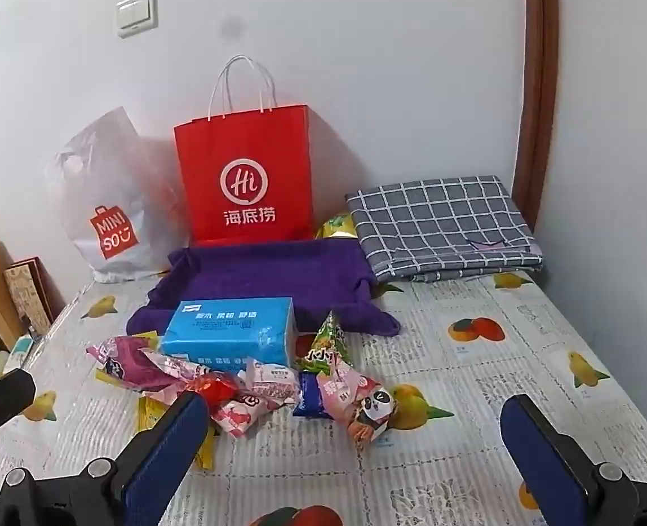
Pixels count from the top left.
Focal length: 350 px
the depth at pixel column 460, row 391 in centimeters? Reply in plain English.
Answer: Its depth is about 34.4cm.
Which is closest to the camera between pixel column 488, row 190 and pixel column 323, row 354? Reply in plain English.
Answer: Pixel column 323, row 354 is in front.
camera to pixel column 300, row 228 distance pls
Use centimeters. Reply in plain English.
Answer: 62.8cm or so.
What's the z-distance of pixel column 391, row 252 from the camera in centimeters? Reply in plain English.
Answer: The depth is 56.2cm.
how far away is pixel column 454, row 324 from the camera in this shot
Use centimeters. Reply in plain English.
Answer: Close to 44.7cm.
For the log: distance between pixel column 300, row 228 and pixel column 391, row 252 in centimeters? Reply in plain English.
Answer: ~17.2cm
